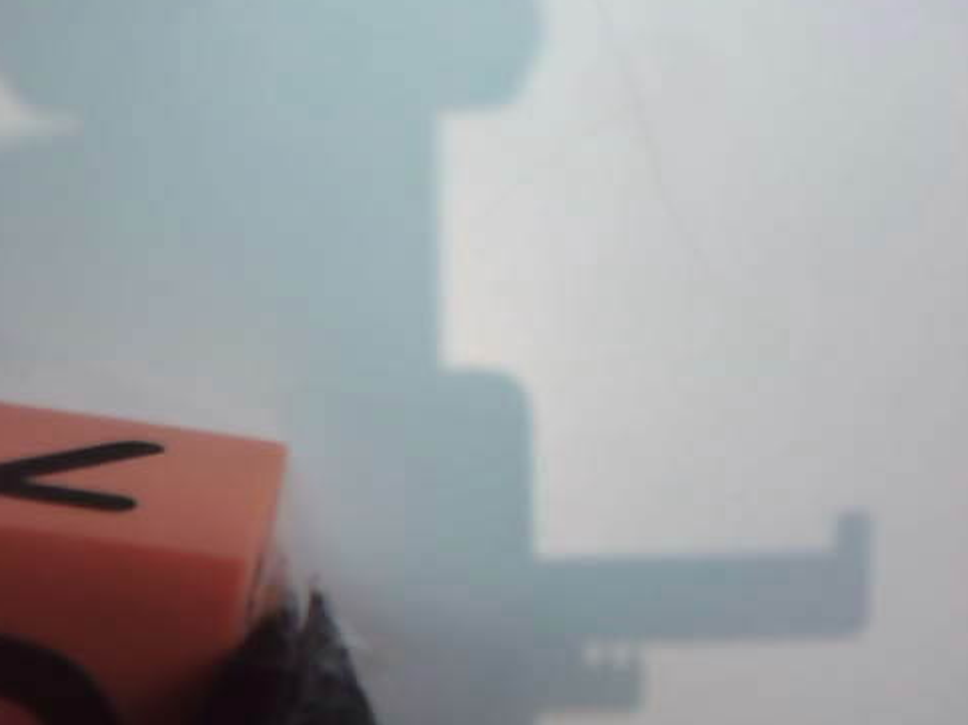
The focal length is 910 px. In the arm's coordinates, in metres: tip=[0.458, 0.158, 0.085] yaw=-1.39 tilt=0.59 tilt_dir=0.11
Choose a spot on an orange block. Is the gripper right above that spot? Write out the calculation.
Orange block: at (15, 563)
Going straight down, the gripper lands at: (317, 508)
Offset right in the picture ≈ -0.027 m
Offset up in the picture ≈ 0.007 m, after correcting for the viewing angle (in raw pixels, the point is below the landing spot)
Picture right, in the arm's axes = (cos(yaw), sin(yaw)) = (cos(-1.39), sin(-1.39)) = (0.180, -0.984)
Picture up, in the arm's axes = (-sin(yaw), cos(yaw)) = (0.984, 0.180)
Move = offset right × picture right + offset up × picture up = -0.027 × (0.180, -0.984) + 0.007 × (0.984, 0.180) = (0.002, 0.028) m
New position = tip + move = (0.458, 0.158) + (0.002, 0.028) = (0.460, 0.186) m
Distance to move = √(0.002² + 0.028²) = 0.028 m
Lined up (within 0.02 m)? 0.028 ≥ 0.02, so no
